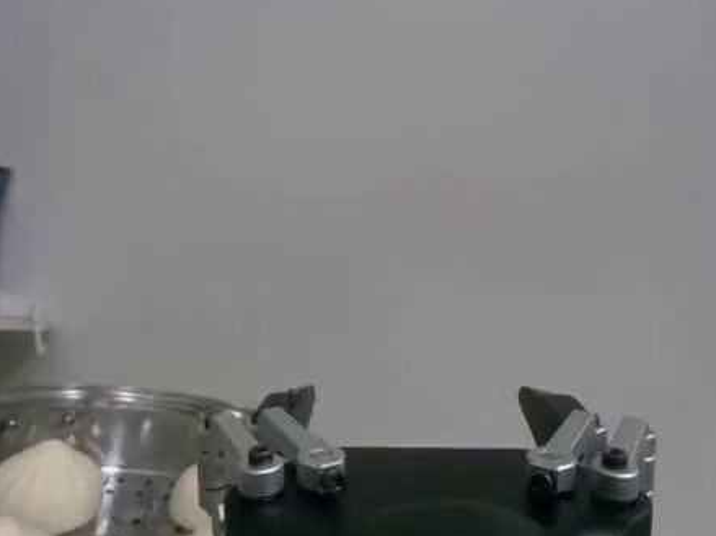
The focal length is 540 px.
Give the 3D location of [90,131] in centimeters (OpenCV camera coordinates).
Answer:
(-44.1, -22.6, 91.2)

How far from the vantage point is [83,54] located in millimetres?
941

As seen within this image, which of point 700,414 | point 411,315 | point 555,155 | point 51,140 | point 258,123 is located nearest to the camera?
point 700,414

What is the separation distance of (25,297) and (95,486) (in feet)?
1.862

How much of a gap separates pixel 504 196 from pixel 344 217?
0.194m

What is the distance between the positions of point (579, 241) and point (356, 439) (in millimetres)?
320

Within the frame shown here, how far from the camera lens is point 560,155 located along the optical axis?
20.56 inches

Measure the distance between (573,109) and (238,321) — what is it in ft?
1.550

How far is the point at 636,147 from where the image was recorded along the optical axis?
48.8 cm

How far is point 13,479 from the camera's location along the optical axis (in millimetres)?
373

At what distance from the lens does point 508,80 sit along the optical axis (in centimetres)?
57.1

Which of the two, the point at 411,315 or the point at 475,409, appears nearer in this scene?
the point at 475,409

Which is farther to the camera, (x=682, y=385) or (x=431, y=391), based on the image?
(x=431, y=391)

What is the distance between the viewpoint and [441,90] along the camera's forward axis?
1.983ft

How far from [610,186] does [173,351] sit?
593 millimetres

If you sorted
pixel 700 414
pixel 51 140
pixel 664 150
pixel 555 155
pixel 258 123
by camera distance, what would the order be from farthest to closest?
pixel 51 140 → pixel 258 123 → pixel 555 155 → pixel 664 150 → pixel 700 414

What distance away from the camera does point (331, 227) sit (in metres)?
0.651

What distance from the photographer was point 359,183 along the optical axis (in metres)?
0.640

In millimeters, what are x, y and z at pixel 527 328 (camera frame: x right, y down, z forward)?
(167, 59, 515)

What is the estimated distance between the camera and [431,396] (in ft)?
1.827

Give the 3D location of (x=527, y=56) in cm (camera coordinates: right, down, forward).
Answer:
(18.4, -22.9, 56.6)

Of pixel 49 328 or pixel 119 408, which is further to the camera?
pixel 49 328

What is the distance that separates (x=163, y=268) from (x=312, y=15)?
0.407 metres
